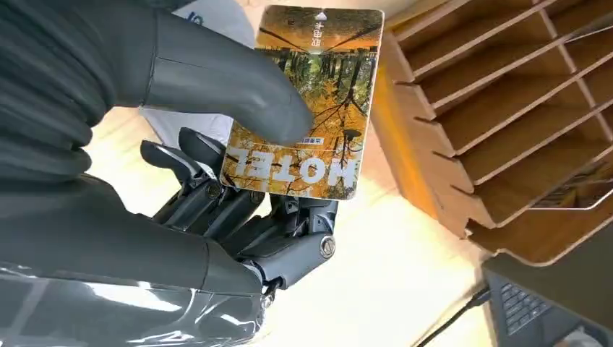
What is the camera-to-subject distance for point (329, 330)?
345 millimetres

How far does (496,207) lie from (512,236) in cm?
2.9

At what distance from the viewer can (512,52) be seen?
0.210 meters

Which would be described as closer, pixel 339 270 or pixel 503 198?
pixel 503 198

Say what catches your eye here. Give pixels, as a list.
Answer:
- autumn-forest printed hotel card [331,108]

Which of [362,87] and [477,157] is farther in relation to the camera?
[477,157]

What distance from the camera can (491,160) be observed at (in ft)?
0.664

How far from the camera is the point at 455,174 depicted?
19.6cm

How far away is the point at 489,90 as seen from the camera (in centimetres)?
23.5

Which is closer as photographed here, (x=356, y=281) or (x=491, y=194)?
(x=491, y=194)

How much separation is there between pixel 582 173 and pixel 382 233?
17.0 centimetres

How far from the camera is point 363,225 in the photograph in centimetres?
31.3

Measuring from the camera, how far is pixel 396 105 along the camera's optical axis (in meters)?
0.218

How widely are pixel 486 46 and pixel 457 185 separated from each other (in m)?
0.118

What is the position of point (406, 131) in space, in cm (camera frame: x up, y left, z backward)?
(3.2, -7.2, -22.5)

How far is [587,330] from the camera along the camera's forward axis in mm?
486

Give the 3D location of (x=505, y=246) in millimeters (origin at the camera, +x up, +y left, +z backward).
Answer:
(-48, -133, -208)

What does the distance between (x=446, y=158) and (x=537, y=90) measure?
8.2 cm
